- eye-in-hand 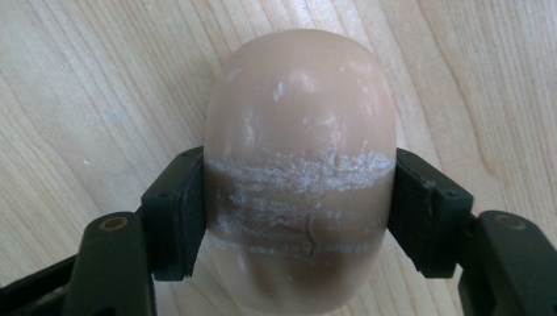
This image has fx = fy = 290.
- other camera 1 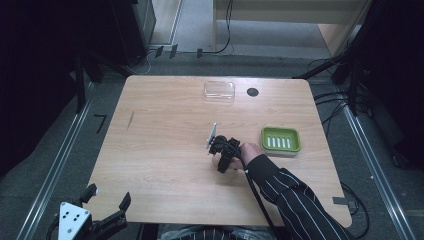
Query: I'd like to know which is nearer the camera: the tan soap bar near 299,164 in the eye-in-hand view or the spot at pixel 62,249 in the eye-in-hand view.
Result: the tan soap bar near 299,164 in the eye-in-hand view
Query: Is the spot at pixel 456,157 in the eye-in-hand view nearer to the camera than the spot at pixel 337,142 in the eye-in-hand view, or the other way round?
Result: the spot at pixel 337,142 in the eye-in-hand view
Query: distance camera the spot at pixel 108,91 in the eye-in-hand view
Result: about 9.6 centimetres
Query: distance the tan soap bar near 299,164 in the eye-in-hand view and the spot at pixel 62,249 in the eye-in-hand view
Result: about 10.0 centimetres
